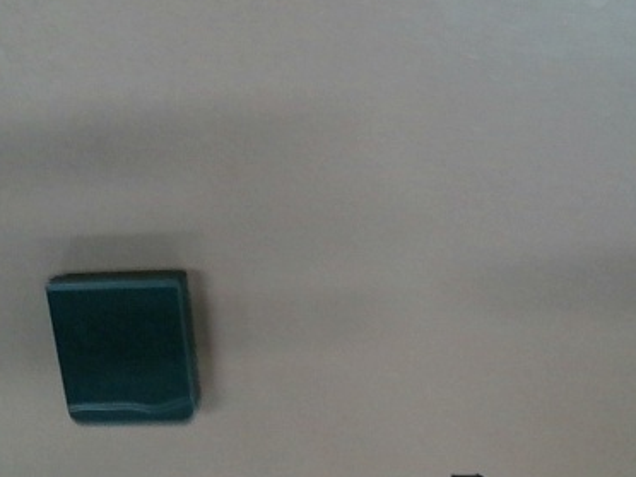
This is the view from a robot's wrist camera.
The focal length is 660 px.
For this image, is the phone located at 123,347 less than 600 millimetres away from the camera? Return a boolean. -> True
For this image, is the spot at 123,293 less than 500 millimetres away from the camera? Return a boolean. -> True
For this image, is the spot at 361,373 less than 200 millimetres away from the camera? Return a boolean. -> False
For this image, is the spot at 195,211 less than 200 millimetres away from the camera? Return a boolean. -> False
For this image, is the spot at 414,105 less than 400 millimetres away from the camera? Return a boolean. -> True
